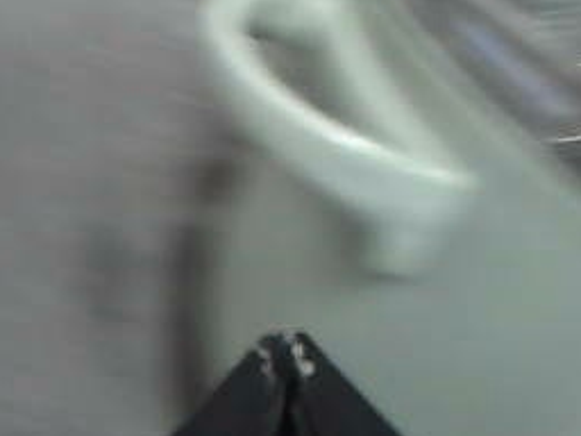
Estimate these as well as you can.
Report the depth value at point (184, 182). The range from the camera to point (184, 182) is 0.373 m.
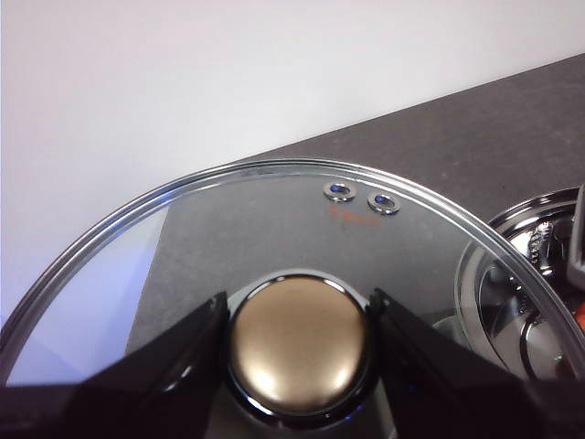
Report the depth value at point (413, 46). The range from the camera to point (413, 46) is 0.745 m.
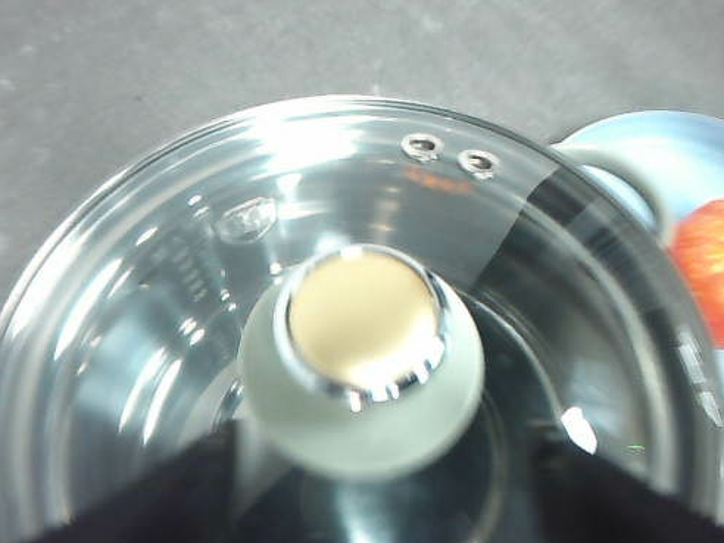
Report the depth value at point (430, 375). The range from the camera to point (430, 375) is 0.167 m.
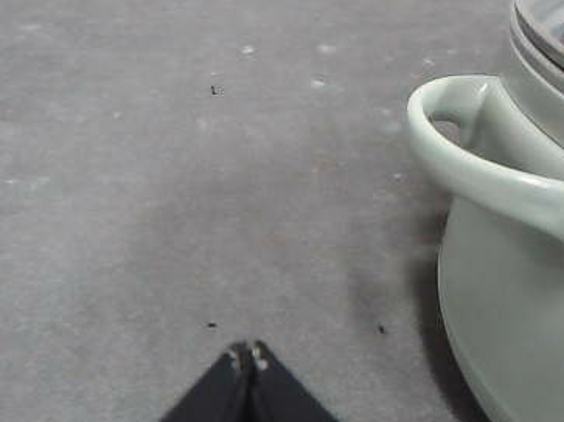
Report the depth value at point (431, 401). The range from the camera to point (431, 401) is 0.275 m.
